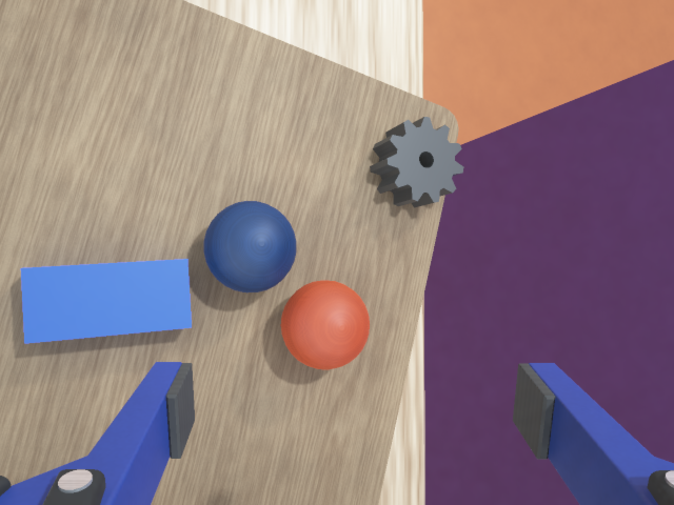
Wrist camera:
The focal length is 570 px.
Question: Which is nearer to the fingers' tips: the ball located at (x=324, y=324) or the gear located at (x=408, y=166)?
[A] the gear
[B] the ball
Answer: B

Question: How far forward must the end effector still travel before its fingertips draw even with the block located at (x=104, y=299)?
[A] 115 mm
[B] 210 mm
Answer: A

Question: Before grasping, in my camera's picture, do I need to go up or down to point straight at point (x=83, y=205)?
[A] down
[B] up
Answer: B

